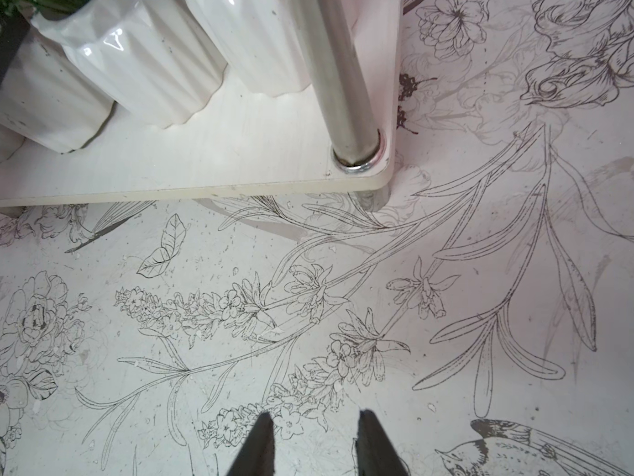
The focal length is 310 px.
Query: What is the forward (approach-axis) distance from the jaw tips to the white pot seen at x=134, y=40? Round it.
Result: ~6 inches
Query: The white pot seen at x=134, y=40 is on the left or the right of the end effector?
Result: left
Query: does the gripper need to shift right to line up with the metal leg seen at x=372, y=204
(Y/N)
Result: Y
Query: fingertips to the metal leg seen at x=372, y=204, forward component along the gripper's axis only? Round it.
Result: ~6 inches
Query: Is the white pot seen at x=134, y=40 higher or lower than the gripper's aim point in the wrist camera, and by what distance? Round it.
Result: up 4 inches
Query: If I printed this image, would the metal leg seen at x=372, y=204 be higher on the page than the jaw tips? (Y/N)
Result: Y
